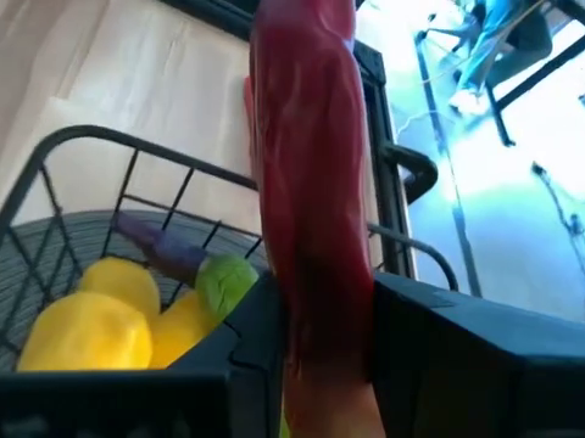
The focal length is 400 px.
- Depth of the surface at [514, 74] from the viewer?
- Looks like 301 cm.
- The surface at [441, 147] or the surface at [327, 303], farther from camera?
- The surface at [441, 147] is farther.
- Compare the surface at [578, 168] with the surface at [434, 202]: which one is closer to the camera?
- Pretty sure it's the surface at [434, 202].
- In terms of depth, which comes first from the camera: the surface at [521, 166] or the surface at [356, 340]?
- The surface at [356, 340] is in front.
